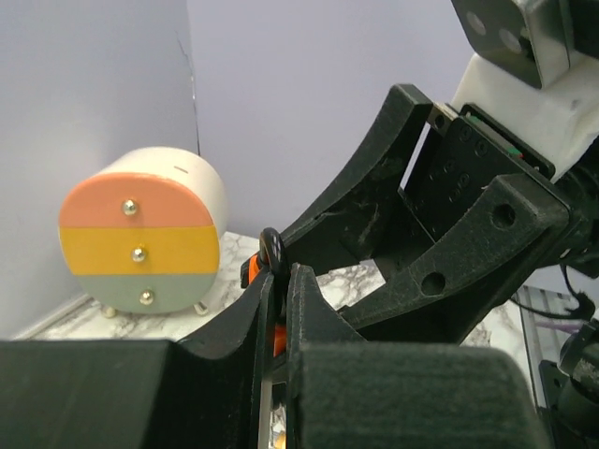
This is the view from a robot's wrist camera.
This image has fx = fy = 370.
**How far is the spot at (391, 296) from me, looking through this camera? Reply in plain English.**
Around 134 mm.

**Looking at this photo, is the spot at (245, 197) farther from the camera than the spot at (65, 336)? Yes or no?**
Yes

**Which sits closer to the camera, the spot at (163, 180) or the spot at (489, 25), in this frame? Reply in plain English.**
The spot at (489, 25) is closer.

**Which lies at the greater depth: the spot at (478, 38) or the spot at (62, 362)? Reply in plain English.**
I think the spot at (478, 38).

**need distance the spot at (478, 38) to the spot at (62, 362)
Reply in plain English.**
Close to 160 mm.

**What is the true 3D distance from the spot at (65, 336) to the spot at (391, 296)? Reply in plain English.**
Best guess: 560 mm.

